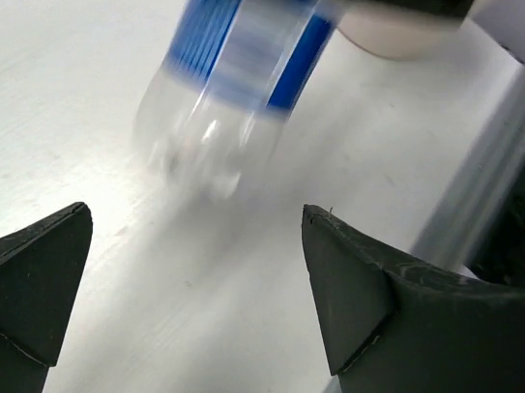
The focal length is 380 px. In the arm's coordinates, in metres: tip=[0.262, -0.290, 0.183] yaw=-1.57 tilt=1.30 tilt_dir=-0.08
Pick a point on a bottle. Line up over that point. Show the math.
Bottle: pixel (250, 39)
Going straight down, the gripper lands at: (143, 273)
Gap right in the image ~ 0.016 m
Gap up in the image ~ 0.071 m
Image right, in the arm's axes = (cos(yaw), sin(yaw)) = (cos(-1.57), sin(-1.57)) = (0.001, -1.000)
Image up, in the arm's axes = (-sin(yaw), cos(yaw)) = (1.000, 0.001)
Move = gap right * image right + gap up * image up = 0.016 * (0.001, -1.000) + 0.071 * (1.000, 0.001) = (0.071, -0.016) m
Target = tip + move = (0.262, -0.290) + (0.071, -0.016) = (0.333, -0.306) m
Distance to move = sqrt(0.071**2 + (-0.016)**2) = 0.073 m
Lined up before the move (within 0.02 m)? 0.073 >= 0.02, so no
